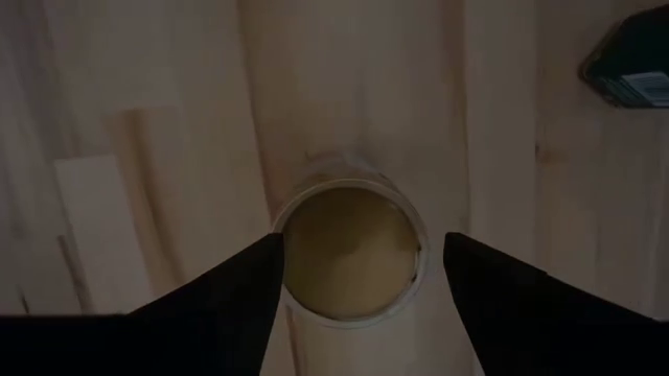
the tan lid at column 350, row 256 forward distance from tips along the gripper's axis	1.3 cm.
